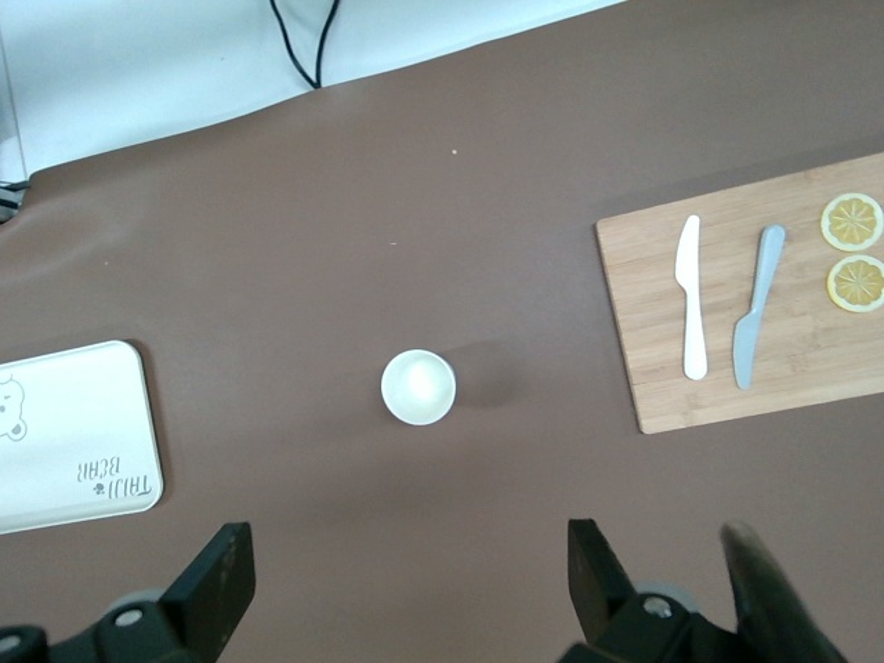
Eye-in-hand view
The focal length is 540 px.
- the white cup at (x=419, y=386) distance along gripper axis: 0.397 m
